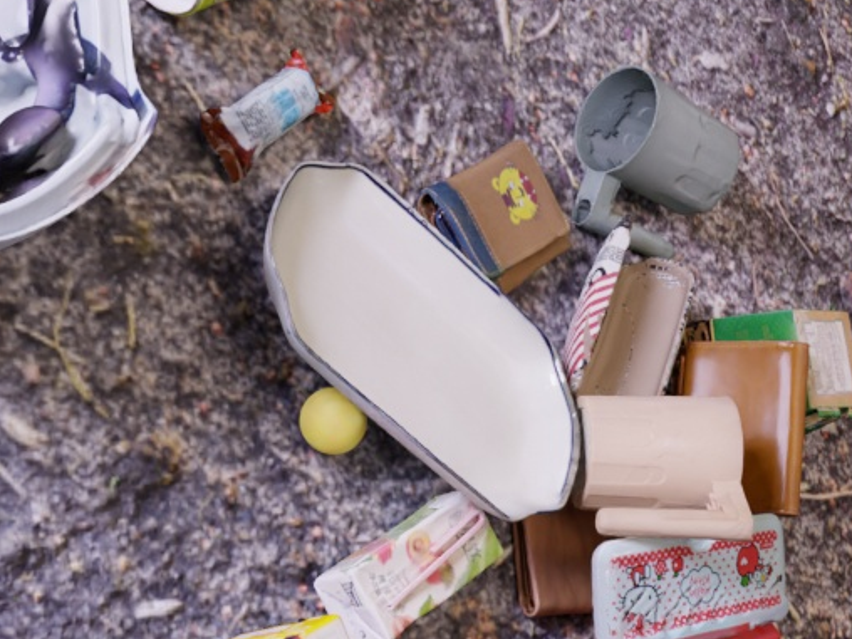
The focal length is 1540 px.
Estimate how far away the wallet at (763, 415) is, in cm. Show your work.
Edge pixels: (754, 341), (754, 513)
Real size: about 12.9 cm
Size in pixels = 513 - 341 = 172 px
Distance = focal length * real size / size in pixels = 1540 * 12.9 / 172 = 115.5 cm
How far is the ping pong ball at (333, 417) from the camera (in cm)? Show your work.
Edge pixels: (303, 401), (357, 446)
Real size: about 4.2 cm
Size in pixels = sqrt((357 - 303)^2 + (446 - 401)^2) = 70 px
Distance = focal length * real size / size in pixels = 1540 * 4.2 / 70 = 92.4 cm
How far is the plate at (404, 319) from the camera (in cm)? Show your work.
Edge pixels: (272, 205), (576, 487)
Real size: about 25.6 cm
Size in pixels = sqrt((576 - 272)^2 + (487 - 205)^2) = 415 px
Distance = focal length * real size / size in pixels = 1540 * 25.6 / 415 = 95.0 cm
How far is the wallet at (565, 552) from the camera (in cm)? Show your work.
Edge pixels: (573, 499), (573, 616)
Real size: about 8.2 cm
Size in pixels = 616 - 499 = 117 px
Distance = focal length * real size / size in pixels = 1540 * 8.2 / 117 = 107.9 cm
